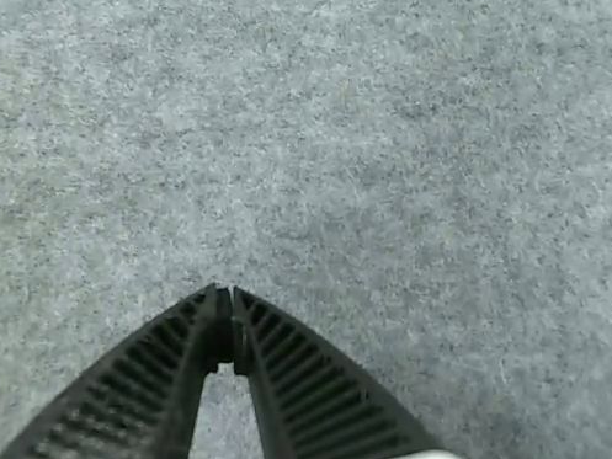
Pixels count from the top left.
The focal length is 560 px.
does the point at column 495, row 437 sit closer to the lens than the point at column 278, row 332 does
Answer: nope
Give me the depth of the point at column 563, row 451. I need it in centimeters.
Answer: 17.2
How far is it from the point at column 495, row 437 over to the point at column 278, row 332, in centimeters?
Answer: 9.3
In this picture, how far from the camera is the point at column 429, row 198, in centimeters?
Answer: 19.4
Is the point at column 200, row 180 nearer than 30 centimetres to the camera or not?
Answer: yep
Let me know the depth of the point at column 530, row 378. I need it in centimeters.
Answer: 17.7
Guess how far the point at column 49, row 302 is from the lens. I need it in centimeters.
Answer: 17.1
